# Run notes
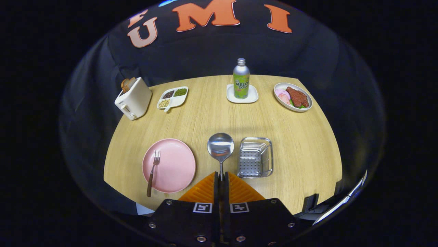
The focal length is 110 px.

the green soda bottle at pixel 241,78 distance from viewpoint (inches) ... 14.1
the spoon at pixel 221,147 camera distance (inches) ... 6.1
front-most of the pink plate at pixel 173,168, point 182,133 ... pink plate at pixel 173,168
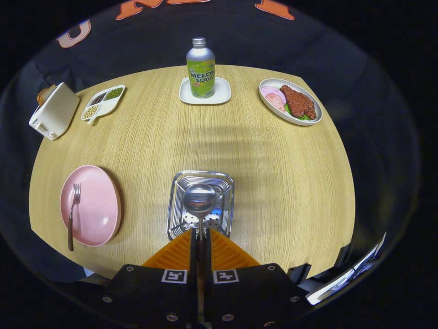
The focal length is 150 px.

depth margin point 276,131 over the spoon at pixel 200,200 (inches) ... 6.8
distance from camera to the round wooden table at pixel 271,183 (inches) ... 10.8
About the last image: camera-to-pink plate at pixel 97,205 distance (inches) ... 9.1
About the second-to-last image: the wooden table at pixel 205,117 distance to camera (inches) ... 16.6
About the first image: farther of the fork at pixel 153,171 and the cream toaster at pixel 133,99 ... cream toaster
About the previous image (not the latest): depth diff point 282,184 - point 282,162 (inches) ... -1.5
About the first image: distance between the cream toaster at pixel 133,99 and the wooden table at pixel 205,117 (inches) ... 14.0
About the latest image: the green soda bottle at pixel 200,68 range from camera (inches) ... 9.8
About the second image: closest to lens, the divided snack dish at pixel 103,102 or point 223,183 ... point 223,183
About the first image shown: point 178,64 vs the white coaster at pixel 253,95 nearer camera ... white coaster at pixel 253,95
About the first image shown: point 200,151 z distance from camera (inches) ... 13.6
